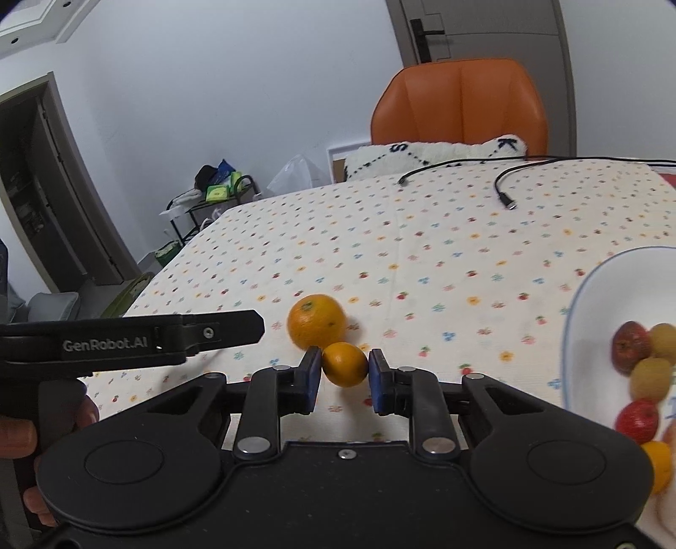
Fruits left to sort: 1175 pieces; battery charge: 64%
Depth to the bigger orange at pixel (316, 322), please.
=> Depth: 0.191m.
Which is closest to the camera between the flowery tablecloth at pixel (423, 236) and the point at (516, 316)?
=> It's the point at (516, 316).
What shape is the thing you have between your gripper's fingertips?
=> It is round, like a small ball.
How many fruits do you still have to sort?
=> I still have 1175 pieces of fruit to sort.
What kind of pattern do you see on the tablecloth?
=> Small, scattered multicoloured motifs
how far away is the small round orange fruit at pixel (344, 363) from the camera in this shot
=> 0.130m.
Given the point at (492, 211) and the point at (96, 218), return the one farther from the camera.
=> I'd go with the point at (96, 218).
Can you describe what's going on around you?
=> I'm at a table covered with a light cloth, with a small orange fruit between my gripper's jaws and another orange fruit just behind it. A white dish of fruit is on the right, and a black cable lies near the far side of the table. Beyond it are a brown-orange chair, pale walls and a grey door.
